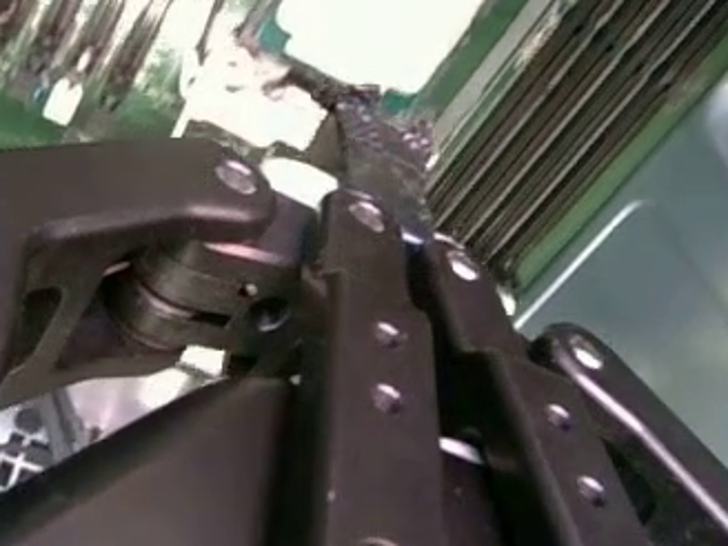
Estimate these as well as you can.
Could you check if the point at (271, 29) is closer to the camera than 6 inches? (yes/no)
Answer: no
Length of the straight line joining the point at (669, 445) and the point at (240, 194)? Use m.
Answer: 0.061
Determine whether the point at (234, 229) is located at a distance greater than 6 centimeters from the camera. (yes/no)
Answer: yes
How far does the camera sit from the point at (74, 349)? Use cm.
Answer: 10.2
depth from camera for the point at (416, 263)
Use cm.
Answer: 12.9
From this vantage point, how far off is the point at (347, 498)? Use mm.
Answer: 69
